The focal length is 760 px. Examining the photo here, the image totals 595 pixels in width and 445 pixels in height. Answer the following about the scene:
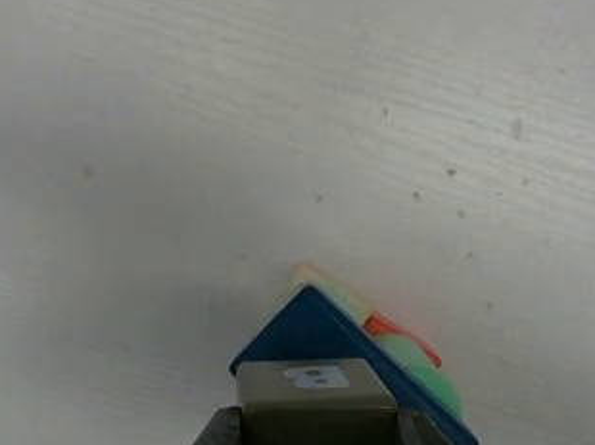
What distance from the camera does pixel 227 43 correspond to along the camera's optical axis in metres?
0.284

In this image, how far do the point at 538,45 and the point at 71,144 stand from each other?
17.4 cm

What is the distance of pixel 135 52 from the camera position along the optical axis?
285 millimetres

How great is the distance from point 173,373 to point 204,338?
0.018m

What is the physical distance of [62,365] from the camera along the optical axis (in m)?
0.285

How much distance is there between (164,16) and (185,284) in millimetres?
97

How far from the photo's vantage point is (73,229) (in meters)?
0.285

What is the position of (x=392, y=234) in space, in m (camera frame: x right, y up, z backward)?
(0.035, -0.005, -0.282)

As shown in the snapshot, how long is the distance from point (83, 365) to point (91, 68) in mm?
109

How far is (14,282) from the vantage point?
0.286 meters

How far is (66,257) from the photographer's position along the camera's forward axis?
0.285 metres

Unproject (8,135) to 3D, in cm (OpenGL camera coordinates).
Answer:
(-10.5, 3.1, -28.6)

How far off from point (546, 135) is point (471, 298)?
6.6cm

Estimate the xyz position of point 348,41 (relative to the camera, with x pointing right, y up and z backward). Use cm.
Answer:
(1.9, 6.5, -28.3)

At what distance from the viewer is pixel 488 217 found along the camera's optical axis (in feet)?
0.922

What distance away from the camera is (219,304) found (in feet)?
0.930

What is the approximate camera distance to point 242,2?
0.931ft

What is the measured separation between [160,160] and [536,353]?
158 mm
